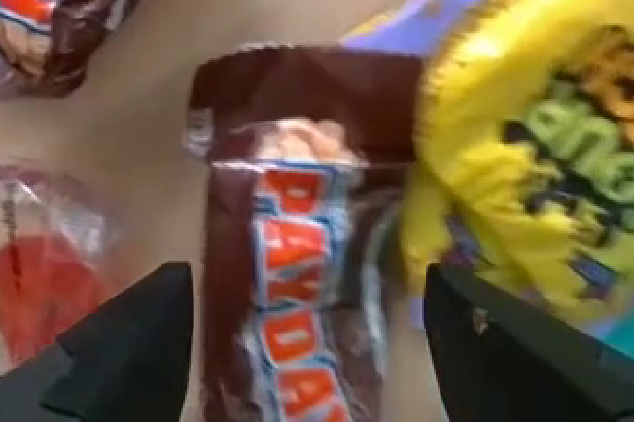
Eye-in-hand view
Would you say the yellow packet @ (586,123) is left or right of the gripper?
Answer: The yellow packet @ (586,123)? right.
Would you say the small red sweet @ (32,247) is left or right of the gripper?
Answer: The small red sweet @ (32,247)? left.
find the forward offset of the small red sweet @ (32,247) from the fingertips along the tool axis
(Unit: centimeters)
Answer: Around 1.5 cm forward.
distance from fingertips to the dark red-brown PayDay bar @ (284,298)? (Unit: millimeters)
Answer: It's 6 mm.
